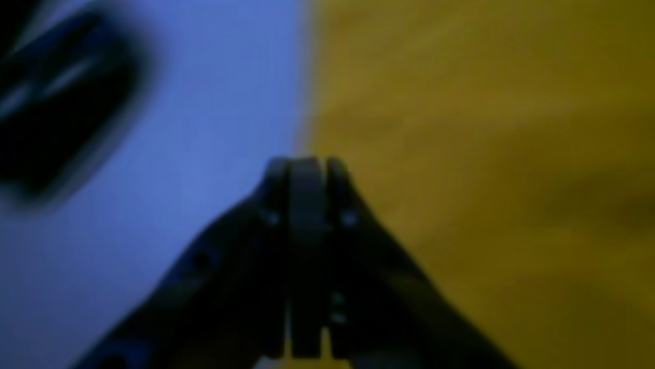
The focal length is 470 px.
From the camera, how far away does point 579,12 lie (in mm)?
154

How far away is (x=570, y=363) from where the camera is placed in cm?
12.6

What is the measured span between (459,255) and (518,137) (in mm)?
40

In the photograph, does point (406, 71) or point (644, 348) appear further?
point (406, 71)

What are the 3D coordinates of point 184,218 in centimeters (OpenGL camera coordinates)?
(-6.2, -1.5, -20.1)

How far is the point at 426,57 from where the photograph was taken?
0.171 m

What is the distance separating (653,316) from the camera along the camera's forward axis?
0.402ft

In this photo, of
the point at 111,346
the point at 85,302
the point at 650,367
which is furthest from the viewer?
the point at 85,302

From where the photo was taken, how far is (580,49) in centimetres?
15.0

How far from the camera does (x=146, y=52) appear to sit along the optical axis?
0.247 meters

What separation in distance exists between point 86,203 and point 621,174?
0.744ft

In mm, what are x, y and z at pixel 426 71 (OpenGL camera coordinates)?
(34, 39, -169)

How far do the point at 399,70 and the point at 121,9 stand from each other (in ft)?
0.597

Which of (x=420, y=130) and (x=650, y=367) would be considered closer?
(x=650, y=367)

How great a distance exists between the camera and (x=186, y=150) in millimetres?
213

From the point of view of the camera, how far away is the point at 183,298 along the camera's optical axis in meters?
0.071

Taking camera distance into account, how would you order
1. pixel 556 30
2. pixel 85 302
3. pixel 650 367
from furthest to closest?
1. pixel 85 302
2. pixel 556 30
3. pixel 650 367

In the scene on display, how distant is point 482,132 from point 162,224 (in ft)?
0.451

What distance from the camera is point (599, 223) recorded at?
13.3cm

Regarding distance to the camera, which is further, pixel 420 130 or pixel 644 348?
pixel 420 130

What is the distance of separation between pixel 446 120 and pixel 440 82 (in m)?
0.015

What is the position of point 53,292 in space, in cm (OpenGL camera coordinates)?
(-13.7, -5.4, -22.6)

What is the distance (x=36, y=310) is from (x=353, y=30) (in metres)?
0.203
